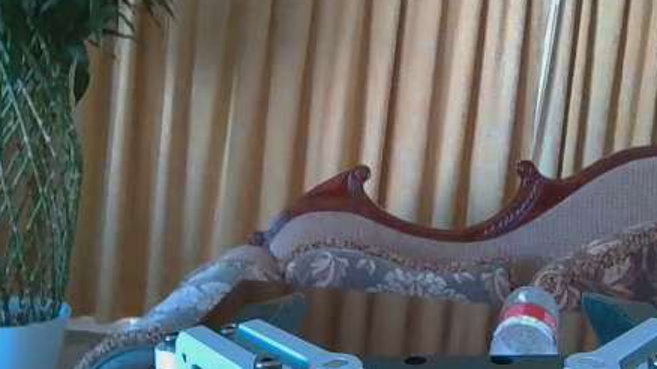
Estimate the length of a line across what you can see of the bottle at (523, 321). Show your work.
Real size ≈ 6.3 cm
Endpoints: (498, 321), (558, 321)
Size in pixels = 558 - 498 = 60 px
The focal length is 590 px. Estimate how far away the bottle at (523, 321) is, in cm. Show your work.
Distance = focal length × real size / size in pixels = 590 × 6.3 / 60 = 62.0 cm
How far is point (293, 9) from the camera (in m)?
2.462
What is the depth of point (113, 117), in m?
2.436
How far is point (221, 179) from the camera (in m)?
2.526
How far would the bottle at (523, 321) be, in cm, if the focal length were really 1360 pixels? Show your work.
Distance = focal length × real size / size in pixels = 1360 × 6.3 / 60 = 142.8 cm
